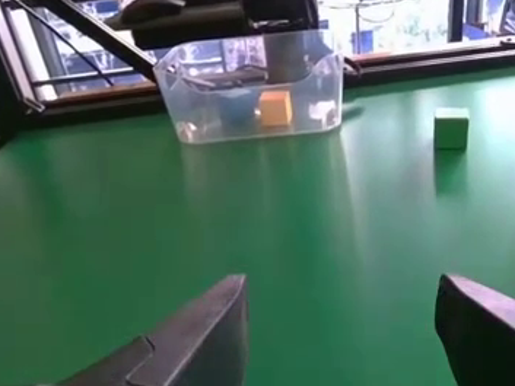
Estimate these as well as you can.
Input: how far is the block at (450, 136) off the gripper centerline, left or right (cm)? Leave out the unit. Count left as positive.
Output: -12.4
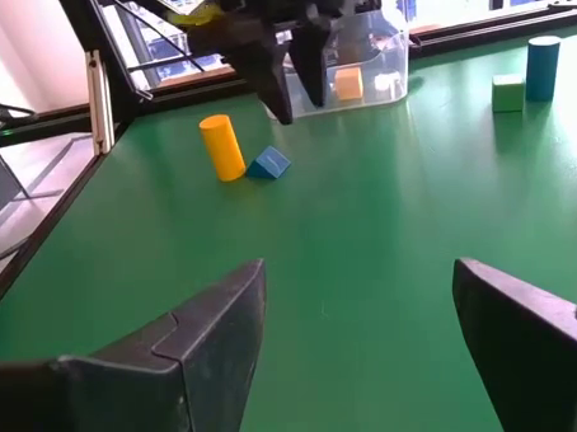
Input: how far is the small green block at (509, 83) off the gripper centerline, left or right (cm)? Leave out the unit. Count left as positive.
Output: -18.0
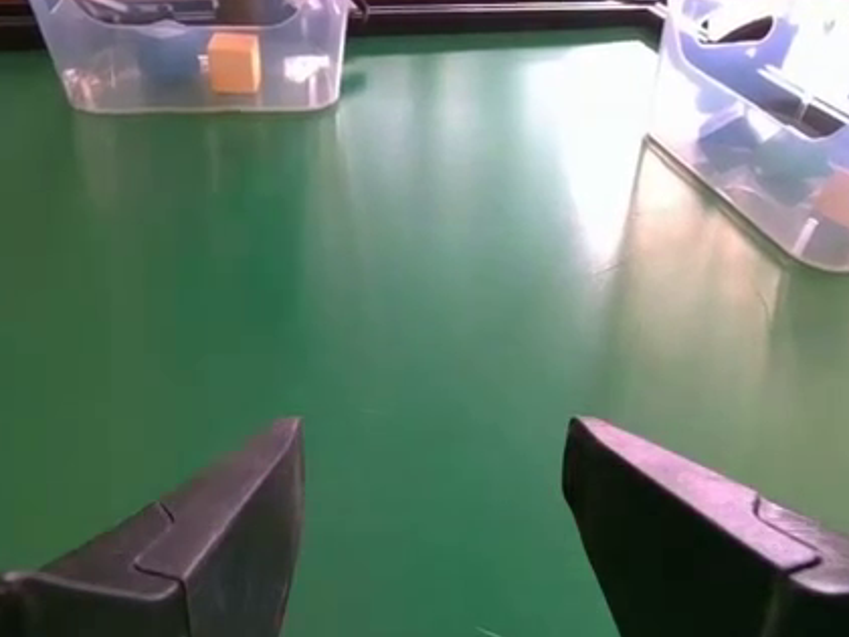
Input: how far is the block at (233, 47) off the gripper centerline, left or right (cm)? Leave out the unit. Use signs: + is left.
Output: 10.9
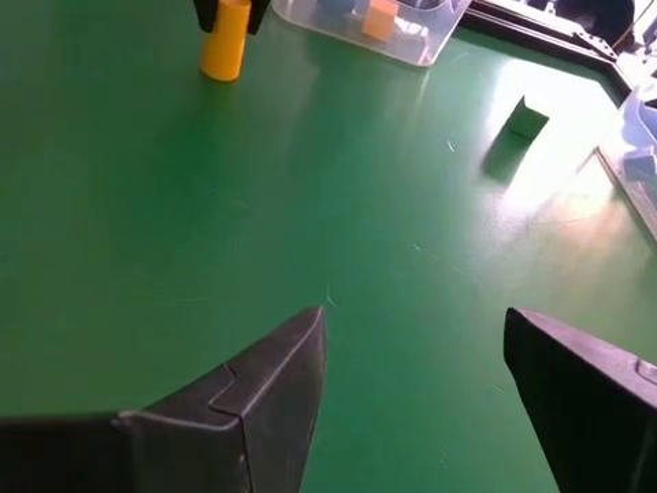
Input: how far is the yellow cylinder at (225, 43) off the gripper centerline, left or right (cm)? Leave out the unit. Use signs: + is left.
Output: 12.9
